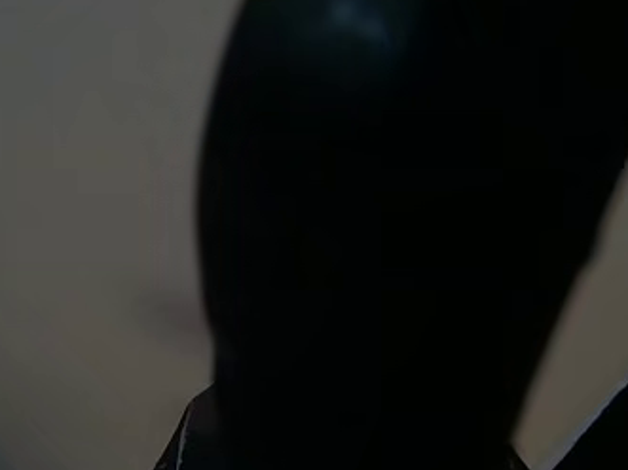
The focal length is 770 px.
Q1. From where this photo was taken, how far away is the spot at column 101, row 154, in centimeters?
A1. 32.4cm

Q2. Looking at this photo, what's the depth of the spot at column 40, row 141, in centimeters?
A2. 32.9cm

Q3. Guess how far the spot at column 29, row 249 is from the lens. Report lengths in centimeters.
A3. 37.2cm

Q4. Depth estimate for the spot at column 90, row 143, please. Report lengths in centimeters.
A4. 32.3cm

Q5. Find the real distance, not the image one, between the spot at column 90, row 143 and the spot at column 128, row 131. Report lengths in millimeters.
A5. 21mm

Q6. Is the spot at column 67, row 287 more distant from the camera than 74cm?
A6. no

